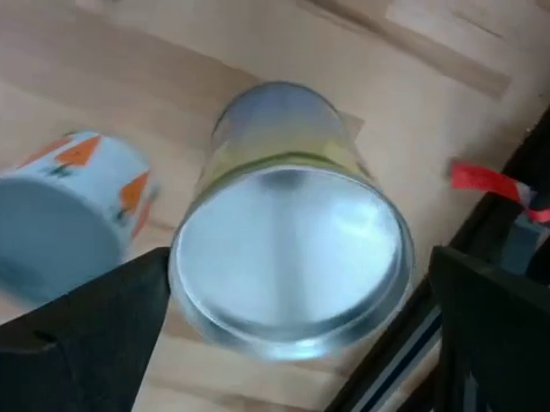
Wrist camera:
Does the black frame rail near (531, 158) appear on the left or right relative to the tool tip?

Right.

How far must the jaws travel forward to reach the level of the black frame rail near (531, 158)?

7.8cm.

